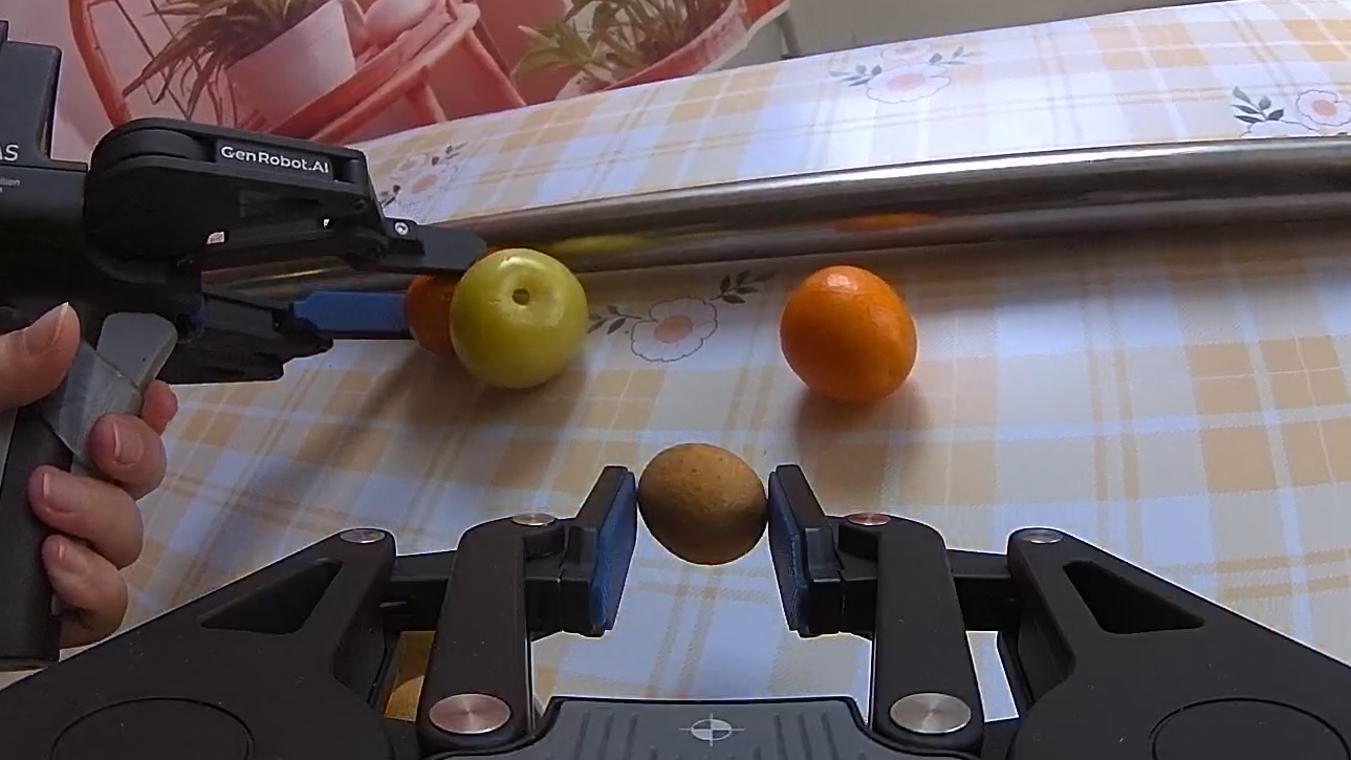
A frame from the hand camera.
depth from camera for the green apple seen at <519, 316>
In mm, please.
Roughly 244 millimetres from the viewpoint.
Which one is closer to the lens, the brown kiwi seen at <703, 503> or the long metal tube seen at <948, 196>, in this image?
The nearer one is the brown kiwi.
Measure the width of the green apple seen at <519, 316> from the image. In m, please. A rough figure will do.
Somewhere near 0.05 metres.
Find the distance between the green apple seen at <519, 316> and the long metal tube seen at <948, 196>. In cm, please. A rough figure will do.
14 centimetres
